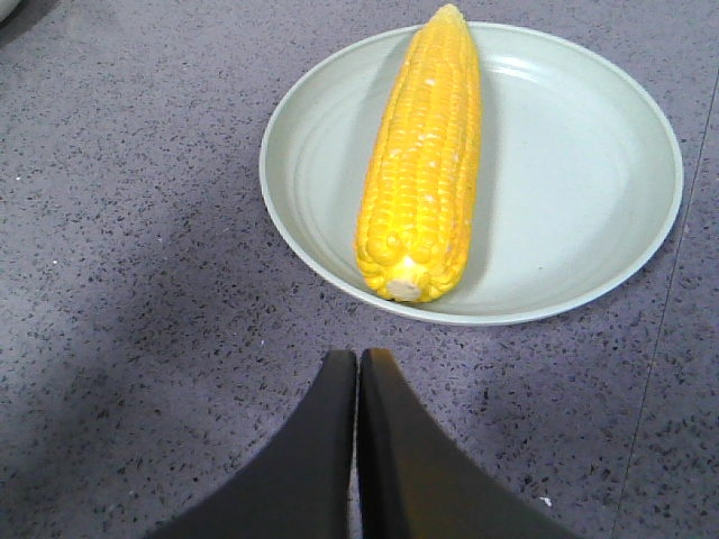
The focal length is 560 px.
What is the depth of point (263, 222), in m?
0.277
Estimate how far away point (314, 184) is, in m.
0.280
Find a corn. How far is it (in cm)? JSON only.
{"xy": [412, 235], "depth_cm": 21.3}
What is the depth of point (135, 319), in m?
0.249
